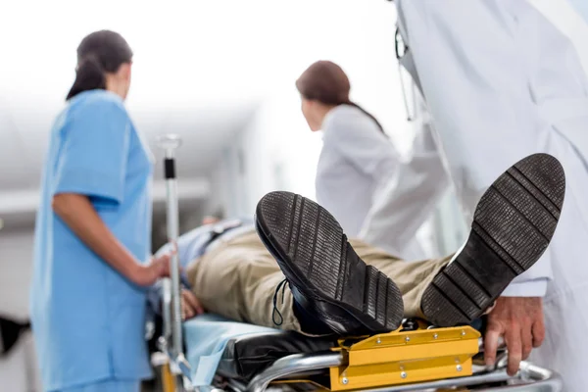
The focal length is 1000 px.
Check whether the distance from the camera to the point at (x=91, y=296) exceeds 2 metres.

yes

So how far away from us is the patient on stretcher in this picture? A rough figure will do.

The estimated depth of the patient on stretcher from the camera is 2.2 metres.

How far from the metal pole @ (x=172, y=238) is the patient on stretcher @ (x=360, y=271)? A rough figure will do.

The estimated distance from the metal pole @ (x=172, y=238) to the patient on stretcher @ (x=360, y=271) is 1.0 metres.

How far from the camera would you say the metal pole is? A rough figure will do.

The scene depth at the metal pole is 3.0 metres.

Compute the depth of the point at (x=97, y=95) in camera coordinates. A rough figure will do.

The distance between the lens and the point at (x=97, y=95) is 3.0 metres.

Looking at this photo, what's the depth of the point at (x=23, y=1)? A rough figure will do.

Seen from the camera, the point at (x=23, y=1) lies at a depth of 3.1 metres.

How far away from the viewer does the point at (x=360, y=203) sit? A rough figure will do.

By my estimate, the point at (x=360, y=203) is 3.0 metres from the camera.

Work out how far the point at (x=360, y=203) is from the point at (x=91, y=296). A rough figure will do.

The point at (x=360, y=203) and the point at (x=91, y=296) are 0.9 metres apart.

